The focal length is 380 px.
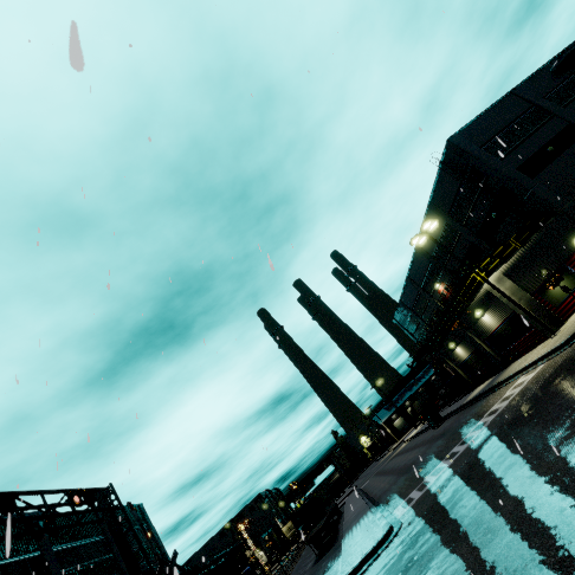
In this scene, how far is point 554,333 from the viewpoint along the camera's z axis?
21430mm

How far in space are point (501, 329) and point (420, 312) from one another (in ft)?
94.9

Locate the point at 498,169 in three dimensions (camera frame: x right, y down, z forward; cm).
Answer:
(1607, -900, 2788)

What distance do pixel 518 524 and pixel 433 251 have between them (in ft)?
125

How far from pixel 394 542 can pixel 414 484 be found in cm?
791

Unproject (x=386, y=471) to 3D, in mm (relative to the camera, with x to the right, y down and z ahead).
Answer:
(12320, 22660, 47366)

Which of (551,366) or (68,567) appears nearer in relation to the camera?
(551,366)

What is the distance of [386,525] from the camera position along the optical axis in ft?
52.7

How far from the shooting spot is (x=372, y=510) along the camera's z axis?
24.1 meters

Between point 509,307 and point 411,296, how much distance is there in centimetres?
3015

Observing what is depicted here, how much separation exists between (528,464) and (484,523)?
1.94 metres

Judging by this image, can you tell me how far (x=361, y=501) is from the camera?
37081mm

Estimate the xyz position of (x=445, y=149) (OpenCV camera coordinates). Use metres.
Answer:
(13.29, -11.64, 30.91)

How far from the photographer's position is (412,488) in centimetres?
2083

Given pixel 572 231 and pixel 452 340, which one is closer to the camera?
pixel 572 231

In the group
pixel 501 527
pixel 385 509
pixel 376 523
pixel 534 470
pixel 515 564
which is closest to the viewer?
pixel 515 564

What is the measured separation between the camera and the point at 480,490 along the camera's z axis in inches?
423

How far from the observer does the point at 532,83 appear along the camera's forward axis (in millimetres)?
31612

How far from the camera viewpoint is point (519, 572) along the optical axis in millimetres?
5904

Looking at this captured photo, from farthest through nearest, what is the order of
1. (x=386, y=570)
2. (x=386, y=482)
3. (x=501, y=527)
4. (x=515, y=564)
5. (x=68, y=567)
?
(x=386, y=482), (x=68, y=567), (x=386, y=570), (x=501, y=527), (x=515, y=564)

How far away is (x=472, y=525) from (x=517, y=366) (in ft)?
60.4

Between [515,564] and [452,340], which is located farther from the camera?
[452,340]

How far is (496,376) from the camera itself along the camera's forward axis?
97.1 feet
